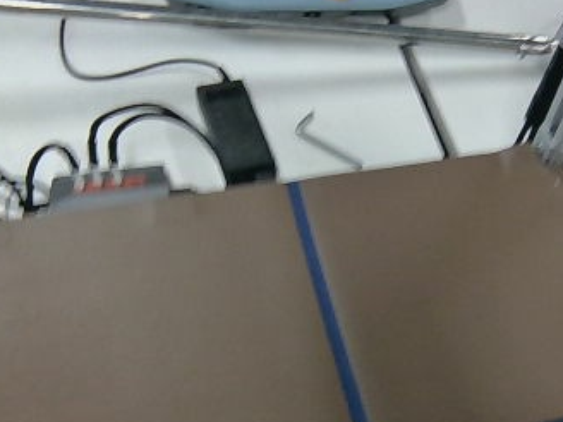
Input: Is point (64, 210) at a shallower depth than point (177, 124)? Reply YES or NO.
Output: YES
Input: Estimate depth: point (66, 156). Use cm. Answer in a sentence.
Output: It's roughly 67.8 centimetres from the lens.
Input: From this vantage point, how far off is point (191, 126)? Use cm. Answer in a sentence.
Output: It's 71.3 centimetres away.
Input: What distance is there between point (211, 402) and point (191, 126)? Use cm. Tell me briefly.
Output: Just about 28.4 centimetres.
